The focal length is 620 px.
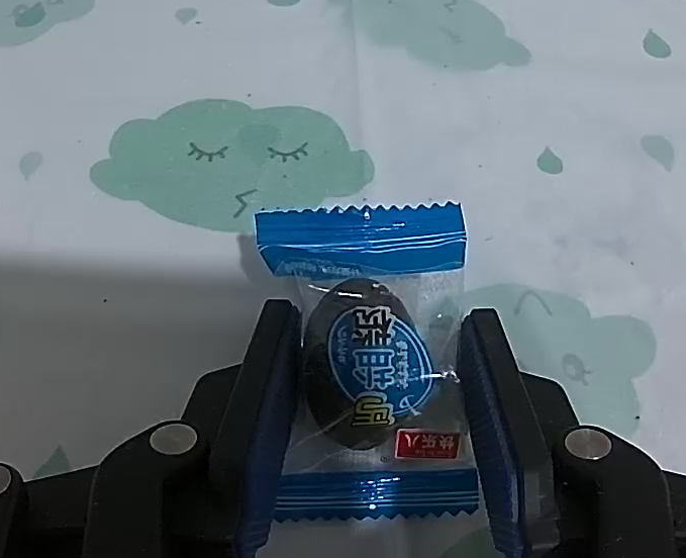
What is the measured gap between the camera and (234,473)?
76mm

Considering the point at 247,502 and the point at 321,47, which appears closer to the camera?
the point at 247,502

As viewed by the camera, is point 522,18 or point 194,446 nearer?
point 194,446

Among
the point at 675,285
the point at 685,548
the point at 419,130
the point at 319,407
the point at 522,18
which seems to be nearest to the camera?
the point at 685,548

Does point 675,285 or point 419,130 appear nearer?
point 675,285

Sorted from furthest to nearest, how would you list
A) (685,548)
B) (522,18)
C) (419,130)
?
(522,18) → (419,130) → (685,548)

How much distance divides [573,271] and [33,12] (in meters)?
0.193

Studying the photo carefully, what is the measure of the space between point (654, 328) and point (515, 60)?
95 mm

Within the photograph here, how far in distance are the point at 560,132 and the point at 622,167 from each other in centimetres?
2.1

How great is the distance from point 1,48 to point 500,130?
16.4cm

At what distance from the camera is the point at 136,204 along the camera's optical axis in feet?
0.489

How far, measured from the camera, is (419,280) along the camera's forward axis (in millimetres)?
120

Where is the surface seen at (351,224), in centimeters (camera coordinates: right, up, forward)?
(0.2, 1.1, 12.2)

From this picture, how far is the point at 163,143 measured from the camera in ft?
0.521

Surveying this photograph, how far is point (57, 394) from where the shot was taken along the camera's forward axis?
124 millimetres

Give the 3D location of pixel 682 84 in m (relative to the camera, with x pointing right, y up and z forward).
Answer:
(0.116, 0.062, 0.182)

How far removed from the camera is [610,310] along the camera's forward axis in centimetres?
14.0

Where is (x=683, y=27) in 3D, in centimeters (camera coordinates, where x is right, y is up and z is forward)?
(13.1, 9.2, 19.9)

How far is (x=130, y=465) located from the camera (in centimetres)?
7.5

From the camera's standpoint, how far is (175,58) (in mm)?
176

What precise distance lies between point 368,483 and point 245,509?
0.040m

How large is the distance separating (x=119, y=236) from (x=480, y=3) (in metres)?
0.142

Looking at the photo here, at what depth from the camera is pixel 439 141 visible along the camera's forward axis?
0.538 feet
